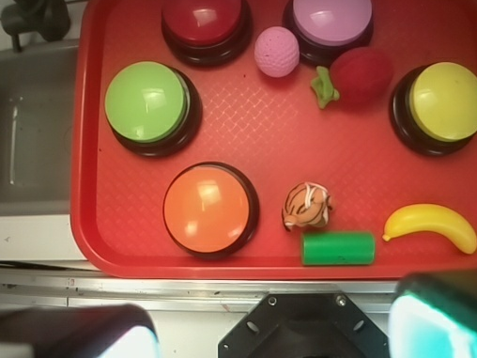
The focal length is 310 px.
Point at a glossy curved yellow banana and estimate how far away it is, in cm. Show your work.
Pixel: (431, 225)
Endpoints: (387, 218), (475, 233)
Apparent size = √((475 − 387)² + (233 − 218)²) = 89 px
True size ≈ 8.1 cm
Depth = focal length × true size ÷ apparent size = 310 × 8.1 ÷ 89 = 28.2 cm
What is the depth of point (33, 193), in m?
0.29
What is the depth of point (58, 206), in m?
0.29
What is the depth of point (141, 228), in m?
0.29
